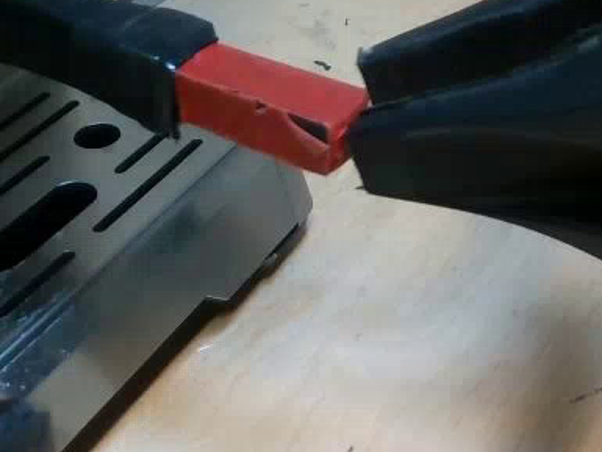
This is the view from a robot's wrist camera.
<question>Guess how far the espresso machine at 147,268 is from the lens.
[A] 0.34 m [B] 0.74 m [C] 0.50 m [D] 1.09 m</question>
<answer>A</answer>
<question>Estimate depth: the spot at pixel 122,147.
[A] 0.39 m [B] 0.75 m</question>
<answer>A</answer>
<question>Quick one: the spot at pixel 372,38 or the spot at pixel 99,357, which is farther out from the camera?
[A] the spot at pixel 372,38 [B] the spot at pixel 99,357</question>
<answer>A</answer>
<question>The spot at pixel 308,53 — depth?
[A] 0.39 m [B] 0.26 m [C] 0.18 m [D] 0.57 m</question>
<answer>D</answer>
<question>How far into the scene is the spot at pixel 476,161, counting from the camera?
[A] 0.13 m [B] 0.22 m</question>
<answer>B</answer>
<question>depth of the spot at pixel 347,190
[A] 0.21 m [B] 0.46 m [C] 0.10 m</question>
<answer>B</answer>
